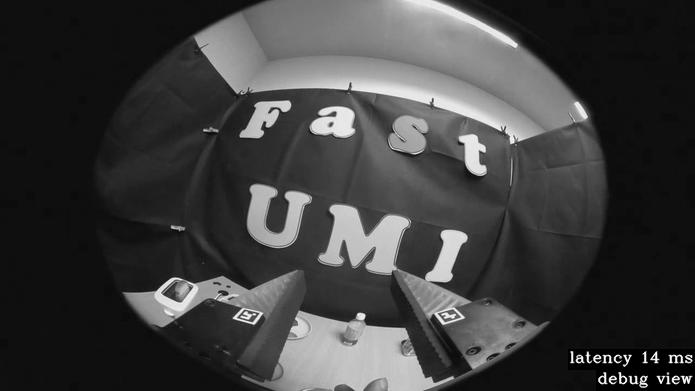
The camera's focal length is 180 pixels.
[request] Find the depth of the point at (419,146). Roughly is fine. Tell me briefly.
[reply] Roughly 81 centimeters.
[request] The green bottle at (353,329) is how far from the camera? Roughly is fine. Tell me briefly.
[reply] Somewhere near 45 centimeters.
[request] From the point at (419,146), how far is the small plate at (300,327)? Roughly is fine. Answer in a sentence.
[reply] That's roughly 110 centimeters.
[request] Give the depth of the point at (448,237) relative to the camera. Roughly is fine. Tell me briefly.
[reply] Maybe 72 centimeters.
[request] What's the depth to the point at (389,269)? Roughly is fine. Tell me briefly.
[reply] Somewhere near 71 centimeters.
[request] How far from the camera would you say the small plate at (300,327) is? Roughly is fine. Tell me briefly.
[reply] Depth: 53 centimeters.
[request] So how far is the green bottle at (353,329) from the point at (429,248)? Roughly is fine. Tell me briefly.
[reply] About 50 centimeters.
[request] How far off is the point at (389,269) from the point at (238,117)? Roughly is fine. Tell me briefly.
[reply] About 143 centimeters.
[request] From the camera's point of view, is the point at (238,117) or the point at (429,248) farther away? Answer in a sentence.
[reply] The point at (238,117) lies farther out.
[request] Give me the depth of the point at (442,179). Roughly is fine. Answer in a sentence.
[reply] I'd estimate 76 centimeters.
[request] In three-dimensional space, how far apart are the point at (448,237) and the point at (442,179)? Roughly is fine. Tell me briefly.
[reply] Around 31 centimeters, point to point.
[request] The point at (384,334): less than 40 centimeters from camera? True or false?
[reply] False.
